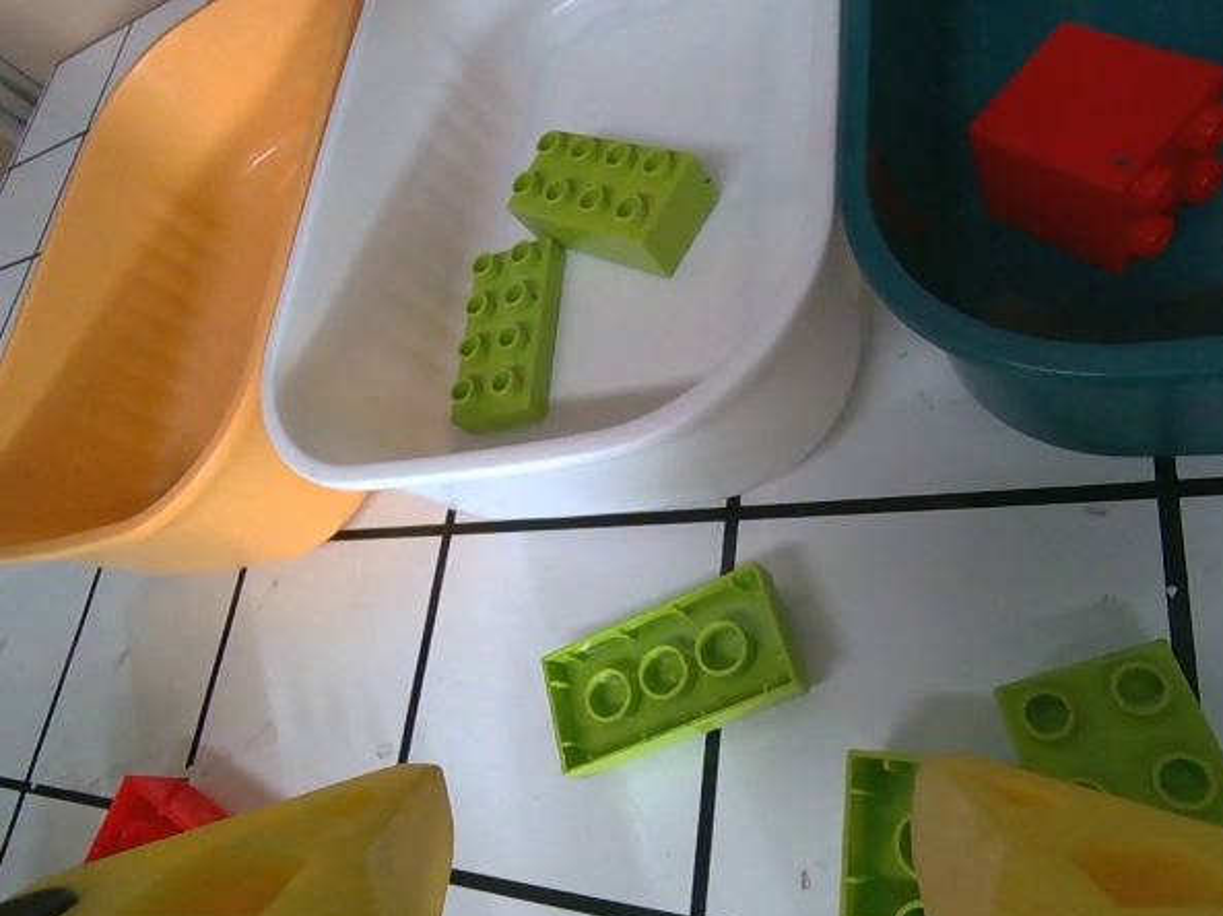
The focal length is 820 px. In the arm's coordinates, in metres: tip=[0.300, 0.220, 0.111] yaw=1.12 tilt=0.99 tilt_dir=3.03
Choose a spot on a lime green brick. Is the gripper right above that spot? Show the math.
Lime green brick: at (615, 201)
Spot straight below the gripper: (866, 836)
Gap right in the image ≈ -0.051 m
Gap up in the image ≈ 0.181 m
Image right, in the arm's axes = (cos(yaw), sin(yaw)) = (cos(1.12), sin(1.12)) = (0.436, 0.900)
Image up, in the arm's axes = (-sin(yaw), cos(yaw)) = (-0.900, 0.436)
Move = gap right × image right + gap up × image up = -0.051 × (0.436, 0.900) + 0.181 × (-0.900, 0.436) = (-0.185, 0.033) m
New position = tip + move = (0.300, 0.220) + (-0.185, 0.033) = (0.115, 0.253) m
Length of the move = √((-0.185)² + 0.033²) = 0.188 m
Lined up (within 0.02 m)? 0.188 ≥ 0.02, so no
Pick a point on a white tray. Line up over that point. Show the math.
White tray: at (392, 242)
Spot straight below the gripper: (866, 836)
Gap right in the image ≈ -0.126 m
Gap up in the image ≈ 0.185 m
Image right, in the arm's axes = (cos(yaw), sin(yaw)) = (cos(1.12), sin(1.12)) = (0.436, 0.900)
Image up, in the arm's axes = (-sin(yaw), cos(yaw)) = (-0.900, 0.436)
Move = gap right × image right + gap up × image up = -0.126 × (0.436, 0.900) + 0.185 × (-0.900, 0.436) = (-0.221, -0.033) m
New position = tip + move = (0.300, 0.220) + (-0.221, -0.033) = (0.079, 0.187) m
Length of the move = √((-0.221)² + (-0.033)²) = 0.223 m
Lined up before the move (within 0.02 m)? 0.223 ≥ 0.02, so no
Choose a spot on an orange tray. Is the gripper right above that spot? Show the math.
Orange tray: at (139, 463)
Spot straight below the gripper: (866, 836)
Gap right in the image ≈ -0.292 m
Gap up in the image ≈ 0.159 m
Image right, in the arm's axes = (cos(yaw), sin(yaw)) = (cos(1.12), sin(1.12)) = (0.436, 0.900)
Image up, in the arm's axes = (-sin(yaw), cos(yaw)) = (-0.900, 0.436)
Move = gap right × image right + gap up × image up = -0.292 × (0.436, 0.900) + 0.159 × (-0.900, 0.436) = (-0.270, -0.193) m
New position = tip + move = (0.300, 0.220) + (-0.270, -0.193) = (0.030, 0.027) m
Length of the move = √((-0.270)² + (-0.193)²) = 0.332 m
Lined up (within 0.02 m)? 0.332 ≥ 0.02, so no
